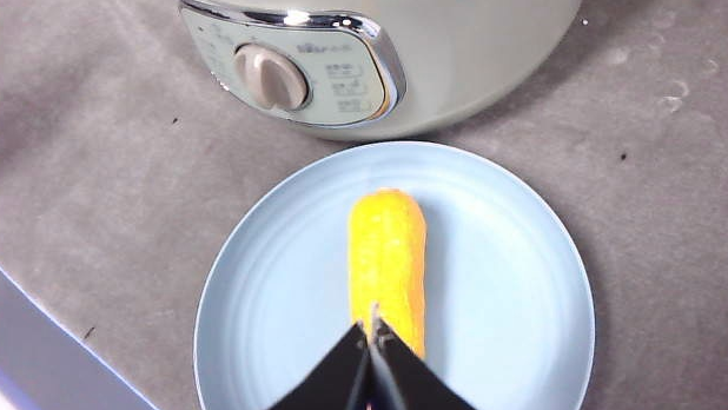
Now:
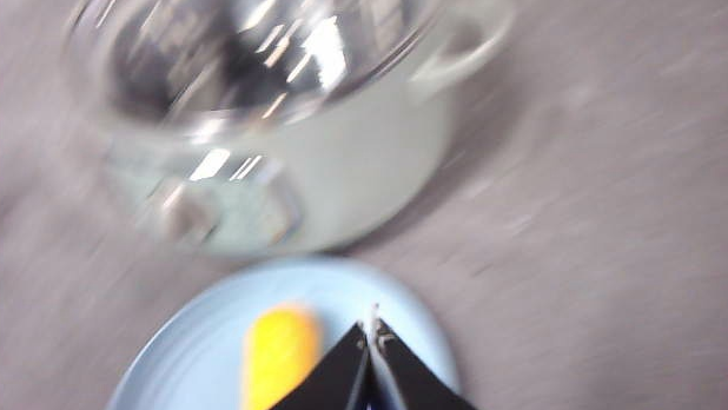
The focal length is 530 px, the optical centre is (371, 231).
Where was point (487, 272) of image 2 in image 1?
[630, 159]
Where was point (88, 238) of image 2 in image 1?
[168, 108]
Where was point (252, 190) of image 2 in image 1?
[348, 50]
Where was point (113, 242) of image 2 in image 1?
[194, 113]
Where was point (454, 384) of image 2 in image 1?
[582, 290]
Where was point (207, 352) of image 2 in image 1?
[299, 238]
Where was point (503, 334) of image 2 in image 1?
[647, 234]
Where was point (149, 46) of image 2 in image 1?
out of view
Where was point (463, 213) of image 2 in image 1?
[602, 85]
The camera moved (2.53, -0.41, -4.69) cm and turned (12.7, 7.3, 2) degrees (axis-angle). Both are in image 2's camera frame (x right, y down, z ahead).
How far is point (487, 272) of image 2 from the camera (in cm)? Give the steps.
Same point in image 1: (630, 159)
Lens distortion: small
Without the rotation = (630, 159) rotated by (-12.7, -7.3, -2) degrees = (549, 270)
Parallax in x = 549 - 487 = 62 px
Pixels from centre = 549 - 371 = 178 px
Depth = (focal length * move right - pixels from centre * move ahead) / parallax = (530 * 2.53 - 178 * (-4.69)) / 62 = (1340.9 - (-834.82)) / 62 = 2175.72 / 62 = 35.1 cm
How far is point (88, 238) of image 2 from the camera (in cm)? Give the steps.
Same point in image 1: (168, 108)
Lens distortion: small
Without the rotation = (168, 108) rotated by (-12.7, -7.3, -2) degrees = (90, 233)
Parallax in y = 233 - 238 = -5 px, too small to triangulate
Estimated depth ~ 43.1 cm
